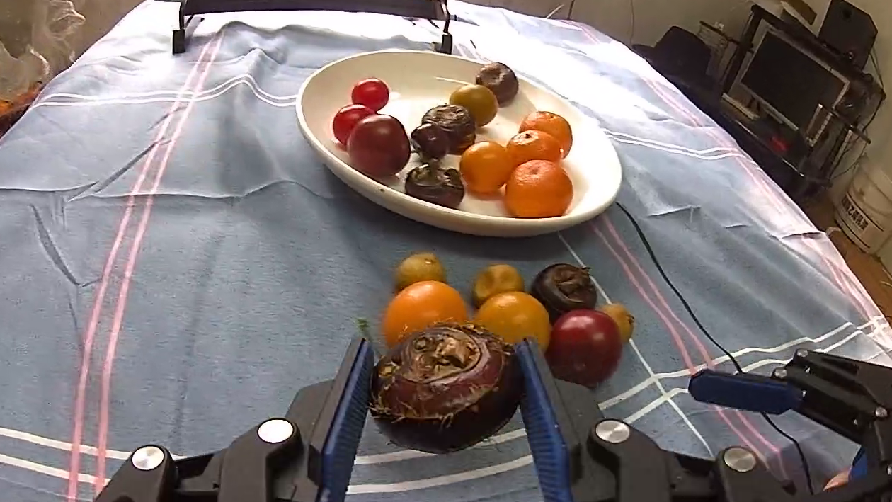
Prompt: For the dark brown fruit at pixel x=500, y=76 to reach the dark purple wrinkled round fruit at pixel x=449, y=385, which depth direction relative to the camera is needed: farther or closer?
Response: closer

Prompt: Is the dark purple wrinkled round fruit at pixel x=449, y=385 thinner than 8 centimetres in width?
Response: yes

Prompt: which way does the dark brown fruit at pixel x=500, y=76 move in the image to get to the dark purple wrinkled round fruit at pixel x=449, y=385, up or down?
Response: down

